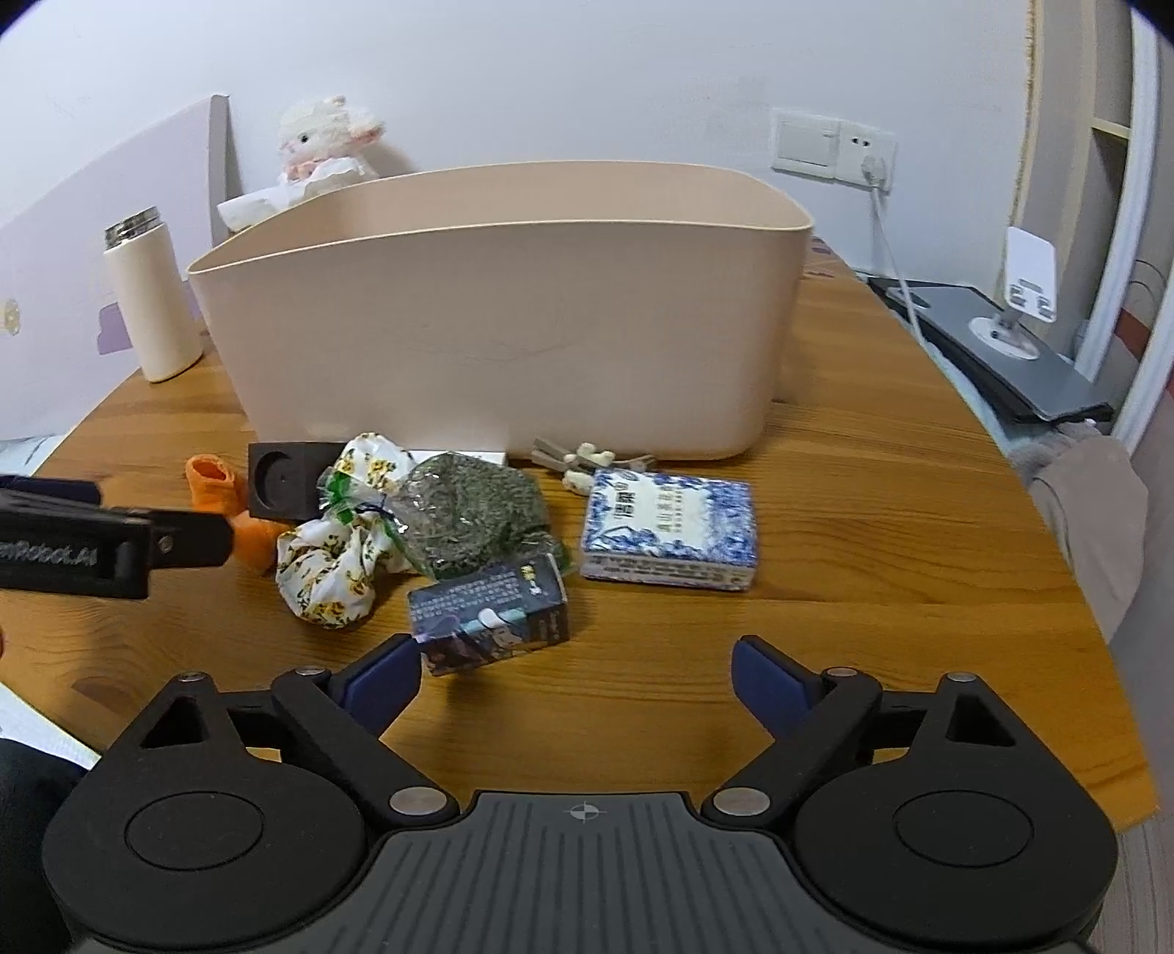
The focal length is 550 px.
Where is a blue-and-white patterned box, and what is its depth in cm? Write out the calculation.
Pixel: (672, 533)
Edge pixels: (584, 522), (757, 536)
Size in pixels = sqrt((757 - 584)^2 + (536 - 522)^2) = 174 px
True size ≈ 6.3 cm
Depth = focal length * true size / size in pixels = 550 * 6.3 / 174 = 19.9 cm
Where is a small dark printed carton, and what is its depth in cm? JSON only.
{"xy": [490, 613], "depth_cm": 16.8}
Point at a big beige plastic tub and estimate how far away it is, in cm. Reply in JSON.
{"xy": [506, 322], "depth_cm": 19.5}
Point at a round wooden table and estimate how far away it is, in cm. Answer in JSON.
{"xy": [880, 529], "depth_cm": 22.0}
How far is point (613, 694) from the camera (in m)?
0.17
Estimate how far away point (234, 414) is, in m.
0.31
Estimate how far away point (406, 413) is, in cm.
23.1
